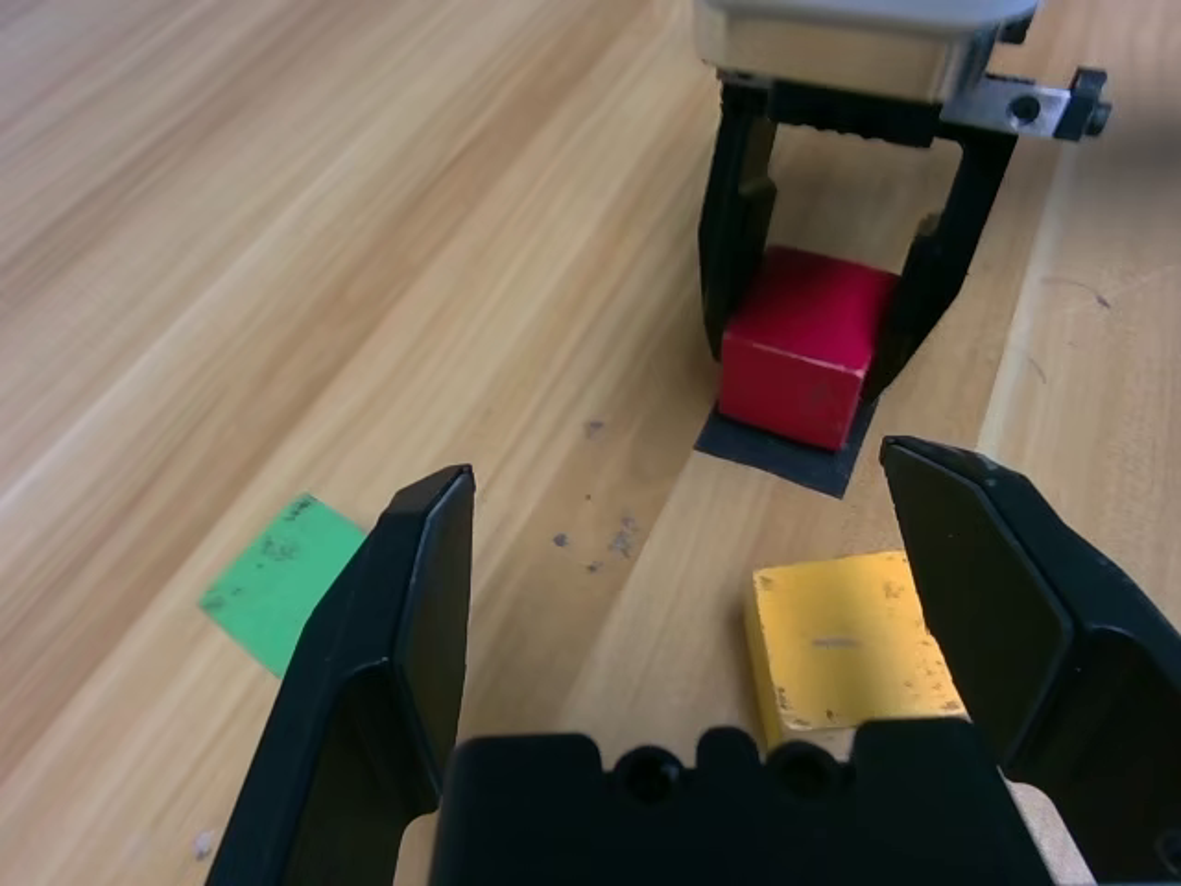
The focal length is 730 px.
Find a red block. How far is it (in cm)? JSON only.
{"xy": [807, 346], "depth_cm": 20.7}
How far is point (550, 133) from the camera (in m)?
0.34
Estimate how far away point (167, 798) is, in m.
0.20
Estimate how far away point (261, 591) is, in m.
0.22
